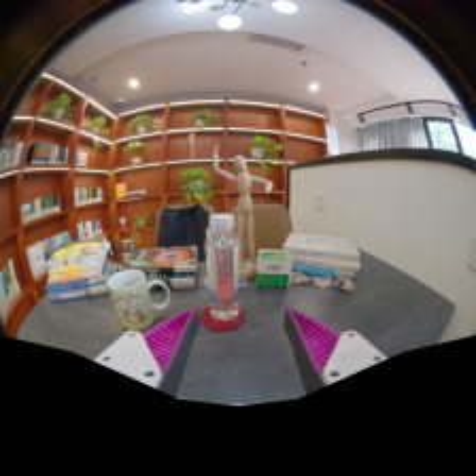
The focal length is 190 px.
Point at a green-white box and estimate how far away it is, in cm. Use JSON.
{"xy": [275, 266], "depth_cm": 43.1}
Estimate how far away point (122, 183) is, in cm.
197.2
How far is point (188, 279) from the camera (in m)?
0.436
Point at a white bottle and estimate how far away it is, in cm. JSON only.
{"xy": [222, 241], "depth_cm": 28.7}
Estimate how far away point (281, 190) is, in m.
2.377
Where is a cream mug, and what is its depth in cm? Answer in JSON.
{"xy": [130, 287], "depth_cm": 25.6}
